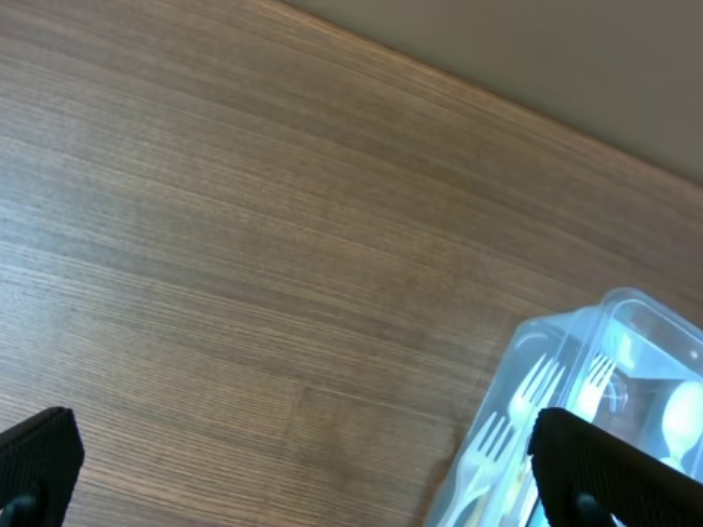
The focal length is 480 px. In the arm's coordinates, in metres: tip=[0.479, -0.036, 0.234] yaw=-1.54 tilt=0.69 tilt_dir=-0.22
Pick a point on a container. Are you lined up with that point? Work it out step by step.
Container: pixel (613, 361)
Going straight down, the gripper lands at: (237, 381)
Gap right in the picture ≈ 0.300 m
Gap up in the picture ≈ 0.015 m
Picture right, in the arm's axes = (cos(yaw), sin(yaw)) = (cos(-1.54), sin(-1.54)) = (0.031, -1.000)
Picture up, in the arm's axes = (-sin(yaw), cos(yaw)) = (1.000, 0.031)
Move = gap right * picture right + gap up * picture up = 0.300 * (0.031, -1.000) + 0.015 * (1.000, 0.031) = (0.024, -0.300) m
New position = tip + move = (0.479, -0.036) + (0.024, -0.300) = (0.503, -0.336) m
Distance to move = sqrt(0.024^2 + (-0.300)^2) = 0.301 m
Lined up (within 0.02 m)? 0.301 >= 0.02, so no
